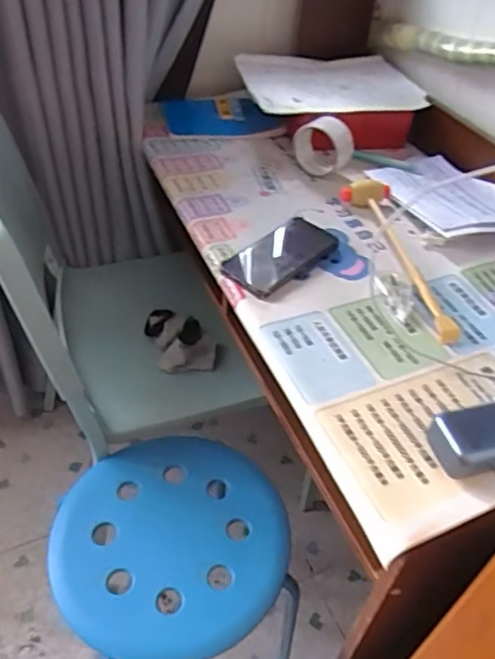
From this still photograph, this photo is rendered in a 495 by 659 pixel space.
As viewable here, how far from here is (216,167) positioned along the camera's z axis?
0.96 m

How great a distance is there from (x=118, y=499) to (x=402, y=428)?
1.413 feet

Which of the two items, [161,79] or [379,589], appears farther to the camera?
[161,79]

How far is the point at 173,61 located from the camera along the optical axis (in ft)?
3.90

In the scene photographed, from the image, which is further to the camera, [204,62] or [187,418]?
[204,62]

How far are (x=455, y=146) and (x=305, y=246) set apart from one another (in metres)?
0.42

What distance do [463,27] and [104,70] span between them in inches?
31.75

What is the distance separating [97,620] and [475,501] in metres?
0.47

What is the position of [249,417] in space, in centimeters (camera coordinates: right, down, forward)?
(0.6, 22.3, 147.8)

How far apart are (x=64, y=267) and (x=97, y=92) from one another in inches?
13.99

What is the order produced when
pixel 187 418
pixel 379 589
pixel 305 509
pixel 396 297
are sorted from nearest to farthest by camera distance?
1. pixel 379 589
2. pixel 396 297
3. pixel 187 418
4. pixel 305 509

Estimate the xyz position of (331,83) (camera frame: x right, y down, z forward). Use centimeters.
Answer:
(16.5, -48.4, 111.1)

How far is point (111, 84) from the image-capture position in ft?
3.10

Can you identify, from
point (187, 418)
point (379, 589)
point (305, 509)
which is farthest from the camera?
point (305, 509)

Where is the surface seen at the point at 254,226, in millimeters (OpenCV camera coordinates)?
(10, -149, 819)

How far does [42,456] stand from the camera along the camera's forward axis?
1425 millimetres

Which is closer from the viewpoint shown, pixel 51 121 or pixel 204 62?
pixel 51 121

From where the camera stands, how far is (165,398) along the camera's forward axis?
0.98 meters

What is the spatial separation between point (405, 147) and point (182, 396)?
0.61 m

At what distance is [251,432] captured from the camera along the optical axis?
4.859ft

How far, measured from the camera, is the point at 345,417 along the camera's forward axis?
0.58 meters

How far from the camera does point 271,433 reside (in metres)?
1.46

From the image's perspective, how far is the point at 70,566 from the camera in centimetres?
75.3
